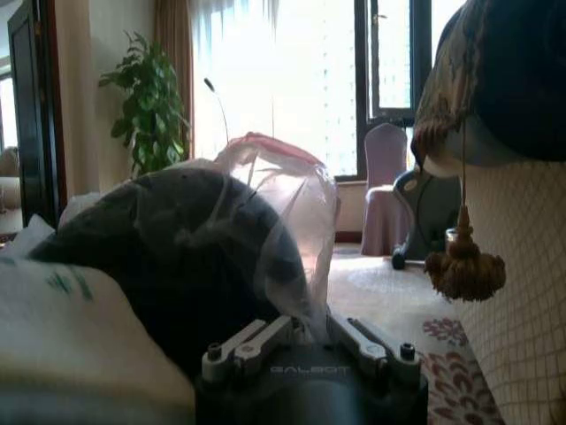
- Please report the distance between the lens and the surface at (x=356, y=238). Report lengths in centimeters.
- 292.7 cm
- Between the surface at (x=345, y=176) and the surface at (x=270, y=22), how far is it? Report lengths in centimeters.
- 149.2 cm
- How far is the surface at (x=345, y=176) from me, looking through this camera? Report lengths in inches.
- 121.4 in
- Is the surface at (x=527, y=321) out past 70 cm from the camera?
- no
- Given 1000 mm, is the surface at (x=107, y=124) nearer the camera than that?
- no
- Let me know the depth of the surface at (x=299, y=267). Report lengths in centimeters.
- 20.0 cm
